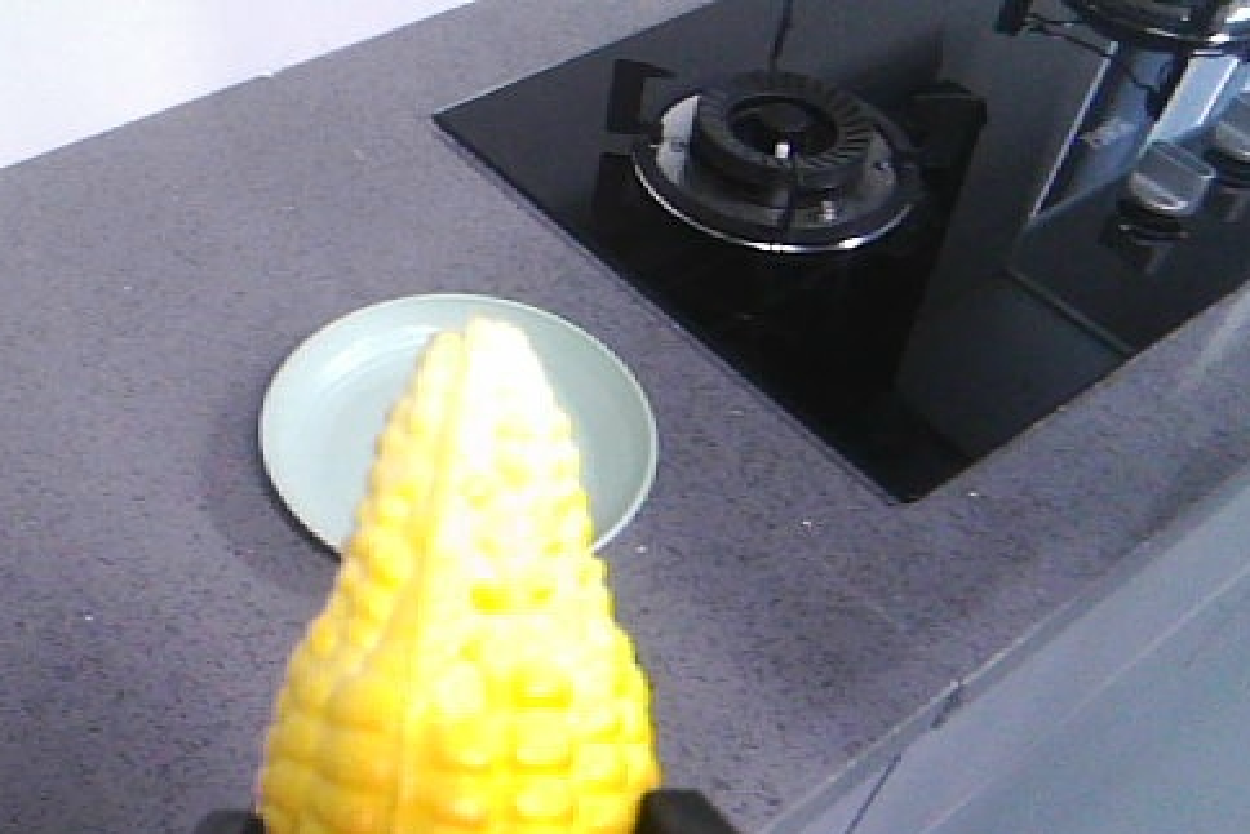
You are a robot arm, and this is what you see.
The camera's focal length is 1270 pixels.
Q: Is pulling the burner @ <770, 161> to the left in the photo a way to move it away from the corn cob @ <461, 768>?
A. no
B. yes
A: A.
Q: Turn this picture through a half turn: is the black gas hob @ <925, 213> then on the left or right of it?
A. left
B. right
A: A.
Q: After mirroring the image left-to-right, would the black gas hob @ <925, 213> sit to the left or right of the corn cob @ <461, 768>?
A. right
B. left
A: B.
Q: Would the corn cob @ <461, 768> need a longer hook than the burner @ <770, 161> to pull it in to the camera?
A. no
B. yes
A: A.
